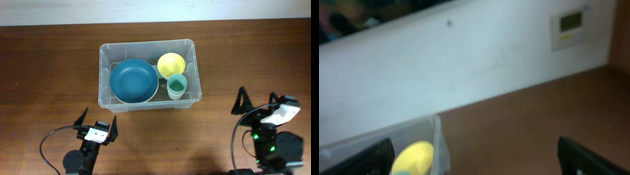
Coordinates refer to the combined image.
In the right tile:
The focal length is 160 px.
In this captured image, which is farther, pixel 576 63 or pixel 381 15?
pixel 576 63

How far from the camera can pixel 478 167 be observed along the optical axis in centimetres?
43.2

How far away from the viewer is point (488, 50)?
60.1 cm

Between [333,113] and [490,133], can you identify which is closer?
[490,133]

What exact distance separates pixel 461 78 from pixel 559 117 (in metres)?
0.368

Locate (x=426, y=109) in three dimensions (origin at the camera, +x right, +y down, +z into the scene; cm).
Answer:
(-20.6, 9.6, 69.7)

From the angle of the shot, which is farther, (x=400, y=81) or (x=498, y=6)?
(x=400, y=81)

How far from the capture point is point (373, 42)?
1.801 feet

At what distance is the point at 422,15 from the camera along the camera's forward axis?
0.526 metres

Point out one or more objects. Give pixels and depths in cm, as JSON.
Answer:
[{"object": "yellow bowl", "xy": [413, 158], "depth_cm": 46.0}, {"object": "small wall panel", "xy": [568, 29], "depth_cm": 59.0}]

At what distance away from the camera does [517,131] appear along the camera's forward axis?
503 millimetres

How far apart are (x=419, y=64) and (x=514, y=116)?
0.388 meters

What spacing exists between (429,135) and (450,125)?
5.55 inches

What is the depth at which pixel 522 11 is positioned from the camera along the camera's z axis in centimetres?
54.8

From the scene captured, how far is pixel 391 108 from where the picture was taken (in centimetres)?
67.7

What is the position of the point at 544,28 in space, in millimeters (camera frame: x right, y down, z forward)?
(251, -210, 584)

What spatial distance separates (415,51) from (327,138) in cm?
58.5

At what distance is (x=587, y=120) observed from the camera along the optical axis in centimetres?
46.8
